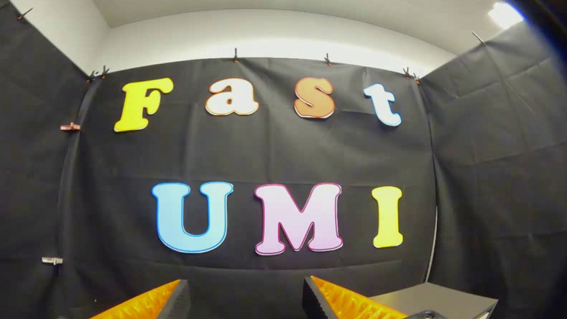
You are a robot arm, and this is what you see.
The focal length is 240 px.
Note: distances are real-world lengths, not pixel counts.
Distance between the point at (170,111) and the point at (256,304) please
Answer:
Roughly 95.3 centimetres in a straight line.
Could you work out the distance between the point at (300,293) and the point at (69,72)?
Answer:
Around 154.1 centimetres.
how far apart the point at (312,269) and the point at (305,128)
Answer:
About 64.1 centimetres, straight-line.
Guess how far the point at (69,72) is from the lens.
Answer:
71.4 centimetres from the camera.
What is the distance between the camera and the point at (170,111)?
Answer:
Roughly 91.8 centimetres.
